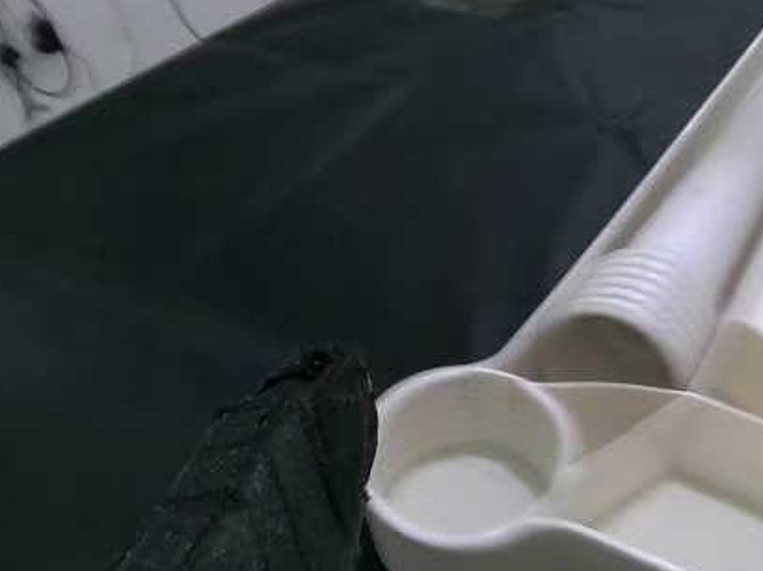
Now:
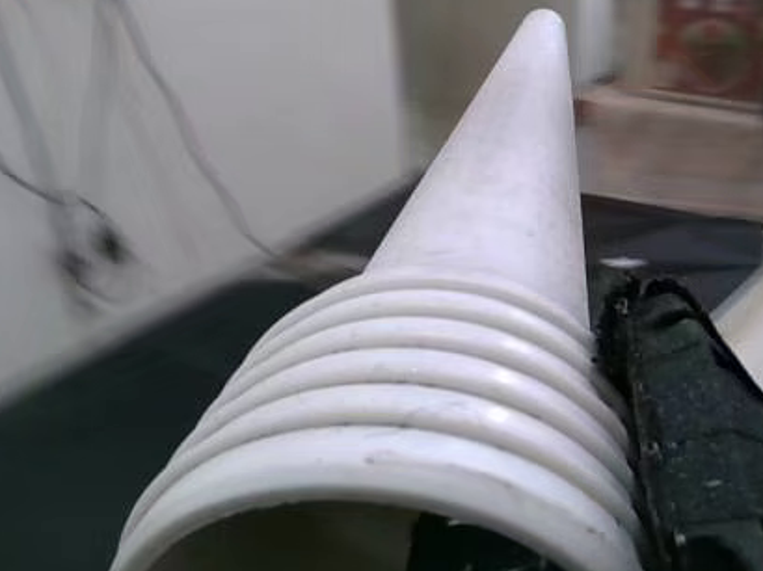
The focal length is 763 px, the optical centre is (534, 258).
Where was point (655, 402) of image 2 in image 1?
on the gripper
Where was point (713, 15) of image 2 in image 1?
out of view
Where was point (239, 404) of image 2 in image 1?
on the gripper
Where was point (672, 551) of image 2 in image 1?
on the gripper
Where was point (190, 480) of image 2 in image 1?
on the gripper
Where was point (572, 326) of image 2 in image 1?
moved
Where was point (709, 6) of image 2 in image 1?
out of view
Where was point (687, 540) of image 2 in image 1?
on the gripper
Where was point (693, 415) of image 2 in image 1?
on the gripper
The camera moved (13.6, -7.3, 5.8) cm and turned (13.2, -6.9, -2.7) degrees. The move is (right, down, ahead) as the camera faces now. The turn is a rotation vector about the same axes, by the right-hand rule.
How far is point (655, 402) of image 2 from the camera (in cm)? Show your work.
Same point in image 1: it moves with the camera, so can't triangulate
Depth by eye ~ 7.0 cm
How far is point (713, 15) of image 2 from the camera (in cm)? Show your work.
Same point in image 1: out of view, so can't triangulate
Depth by eye ~ 90.9 cm
